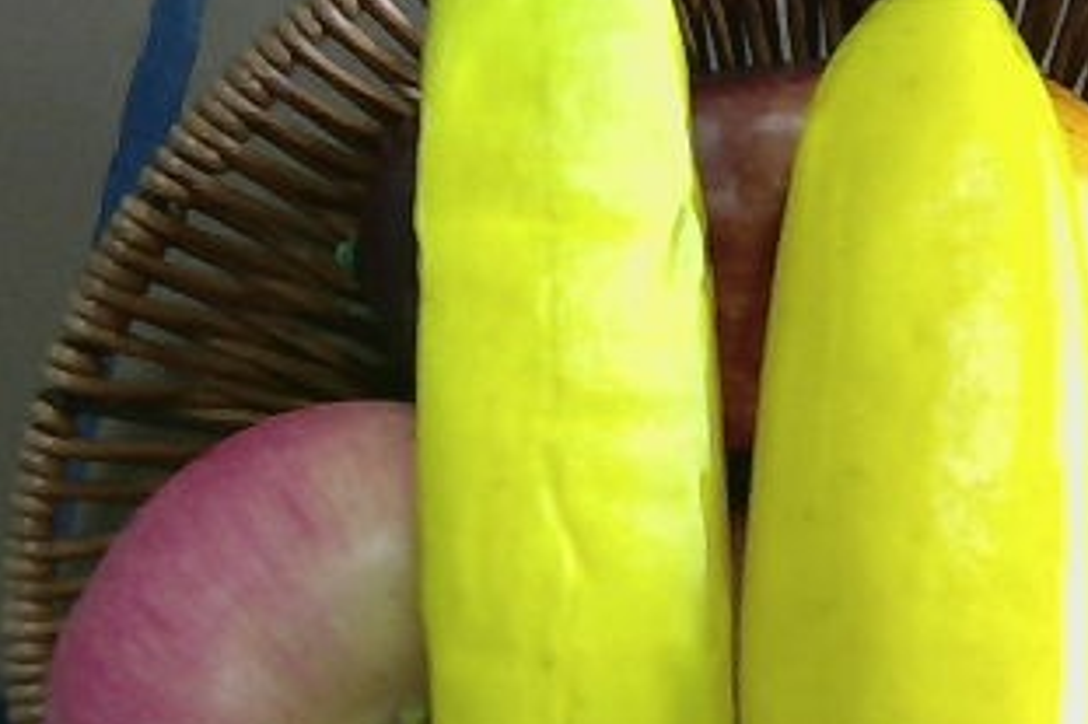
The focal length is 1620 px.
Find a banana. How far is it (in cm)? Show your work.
Position in the image: (564, 355)
Edge pixels: (422, 475), (723, 470)
Apparent size = √((723 - 422)² + (475 - 470)²) = 301 px
Actual size ≈ 3.3 cm
Distance = focal length × actual size / apparent size = 1620 × 3.3 / 301 = 17.8 cm
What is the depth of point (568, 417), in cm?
17.9
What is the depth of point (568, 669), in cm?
17.4
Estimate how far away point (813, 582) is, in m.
0.172
